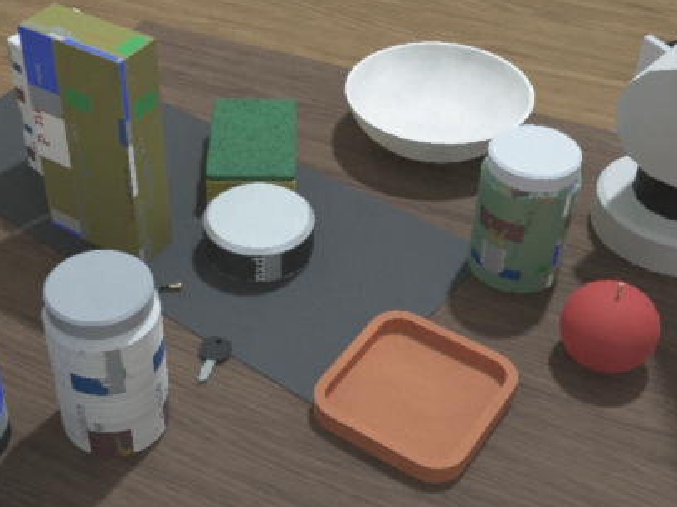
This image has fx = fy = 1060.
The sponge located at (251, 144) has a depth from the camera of 874 mm.
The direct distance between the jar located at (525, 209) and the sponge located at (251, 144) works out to 241 mm.
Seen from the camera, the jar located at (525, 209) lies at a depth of 747 mm.
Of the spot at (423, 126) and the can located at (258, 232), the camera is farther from the spot at (423, 126).
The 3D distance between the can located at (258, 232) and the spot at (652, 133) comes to 285 mm.
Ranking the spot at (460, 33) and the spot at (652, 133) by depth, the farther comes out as the spot at (460, 33).
